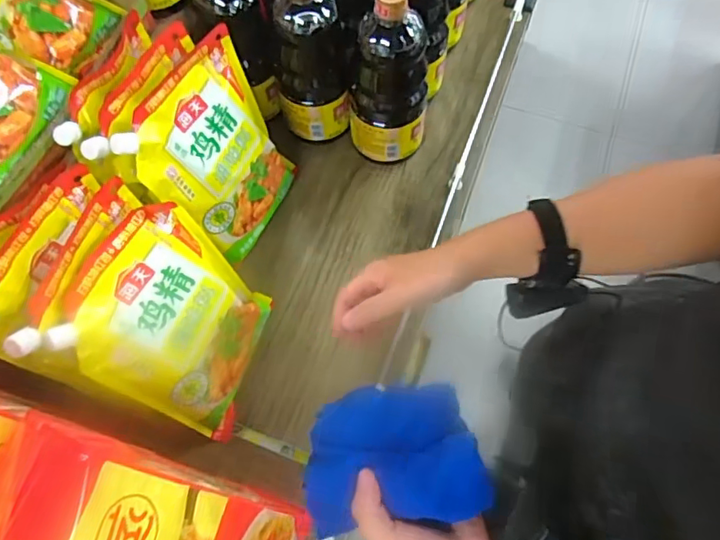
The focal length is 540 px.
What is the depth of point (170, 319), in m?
0.543
